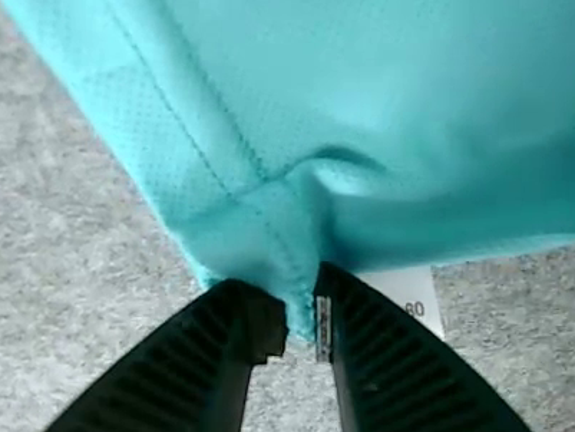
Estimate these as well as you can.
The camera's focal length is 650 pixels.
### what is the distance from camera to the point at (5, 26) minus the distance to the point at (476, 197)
-25 millimetres

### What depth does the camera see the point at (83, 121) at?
117 millimetres

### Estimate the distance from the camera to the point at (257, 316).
117 millimetres

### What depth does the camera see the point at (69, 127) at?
118 millimetres

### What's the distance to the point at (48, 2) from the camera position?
97 millimetres

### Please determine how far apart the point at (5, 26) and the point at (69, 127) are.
20 millimetres

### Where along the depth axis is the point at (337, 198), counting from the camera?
127 millimetres

